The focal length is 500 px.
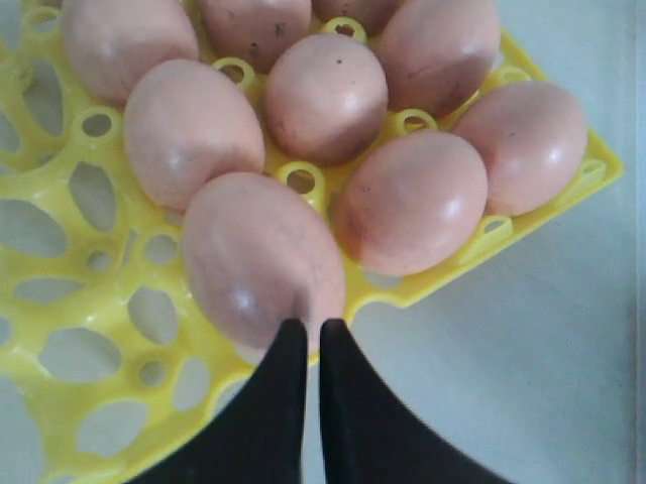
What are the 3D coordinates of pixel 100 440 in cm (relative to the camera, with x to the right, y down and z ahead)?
(-7.2, 7.2, 16.5)

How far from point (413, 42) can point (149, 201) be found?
104 mm

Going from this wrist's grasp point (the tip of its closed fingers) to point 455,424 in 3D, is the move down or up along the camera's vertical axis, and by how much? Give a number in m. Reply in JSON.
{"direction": "down", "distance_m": 0.043}

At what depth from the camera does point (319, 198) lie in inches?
6.36

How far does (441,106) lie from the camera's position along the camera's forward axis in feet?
0.610

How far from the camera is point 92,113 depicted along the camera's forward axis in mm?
160

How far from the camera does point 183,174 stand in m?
0.141

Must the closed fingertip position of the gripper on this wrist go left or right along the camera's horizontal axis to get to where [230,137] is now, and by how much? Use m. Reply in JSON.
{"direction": "left", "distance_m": 0.025}

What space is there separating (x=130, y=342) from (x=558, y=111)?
157 mm

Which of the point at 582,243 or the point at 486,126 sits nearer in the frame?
the point at 486,126

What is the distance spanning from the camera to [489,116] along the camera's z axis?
0.164m

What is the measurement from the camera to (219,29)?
0.173 m

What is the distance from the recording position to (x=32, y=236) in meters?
0.185

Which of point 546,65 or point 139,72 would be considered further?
point 546,65

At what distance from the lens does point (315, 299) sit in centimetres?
12.9

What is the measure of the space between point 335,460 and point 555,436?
0.140 meters

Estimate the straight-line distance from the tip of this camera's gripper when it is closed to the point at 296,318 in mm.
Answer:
10

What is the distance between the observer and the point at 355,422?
0.247ft

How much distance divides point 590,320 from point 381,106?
13.0 cm

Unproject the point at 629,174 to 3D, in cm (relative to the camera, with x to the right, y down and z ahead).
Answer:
(14.7, -2.2, 24.0)

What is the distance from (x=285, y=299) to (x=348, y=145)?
0.062 metres

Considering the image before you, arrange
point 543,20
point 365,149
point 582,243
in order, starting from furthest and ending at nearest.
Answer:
point 543,20 > point 582,243 > point 365,149

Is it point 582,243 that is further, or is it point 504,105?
point 582,243

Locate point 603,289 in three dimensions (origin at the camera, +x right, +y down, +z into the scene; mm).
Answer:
(120, 30, 214)

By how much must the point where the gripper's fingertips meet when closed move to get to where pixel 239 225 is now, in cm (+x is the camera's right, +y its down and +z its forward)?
(-2.0, -3.1, 0.7)

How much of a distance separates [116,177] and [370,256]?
0.279 ft

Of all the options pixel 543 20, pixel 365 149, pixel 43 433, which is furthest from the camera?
pixel 543 20
